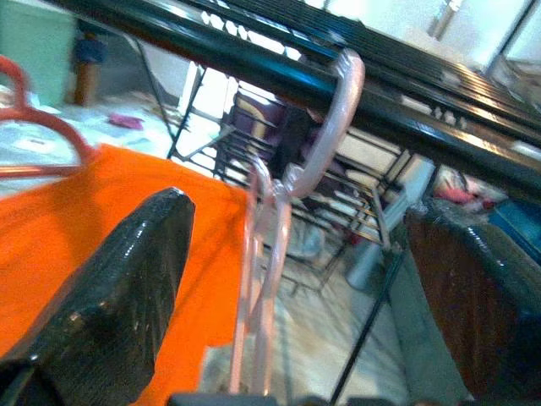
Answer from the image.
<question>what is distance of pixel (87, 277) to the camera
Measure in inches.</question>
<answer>Approx. 2.5 inches</answer>
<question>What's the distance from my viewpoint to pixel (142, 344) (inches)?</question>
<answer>Approx. 2.8 inches</answer>
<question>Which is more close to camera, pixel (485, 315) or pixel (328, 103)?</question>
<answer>Pixel (485, 315)</answer>
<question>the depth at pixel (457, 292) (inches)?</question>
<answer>Approx. 3.0 inches</answer>
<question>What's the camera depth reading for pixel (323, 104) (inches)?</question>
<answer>Approx. 6.7 inches</answer>
